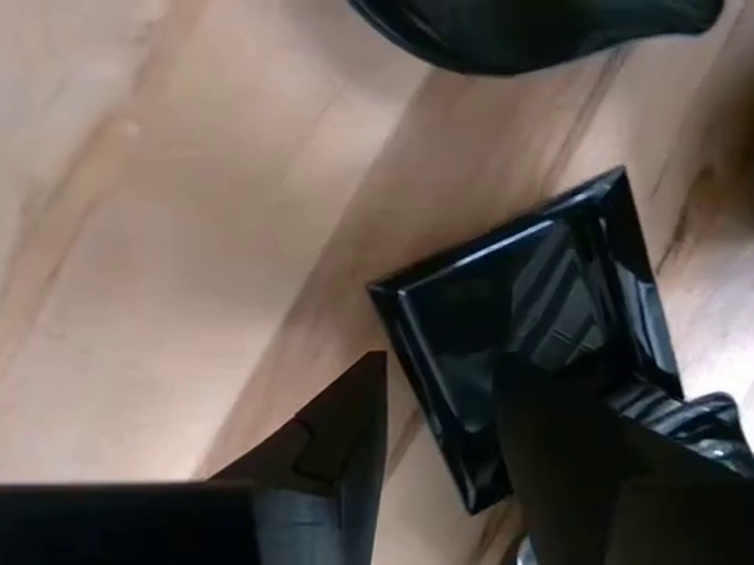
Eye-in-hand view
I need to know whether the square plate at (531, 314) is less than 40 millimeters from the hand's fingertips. Yes.
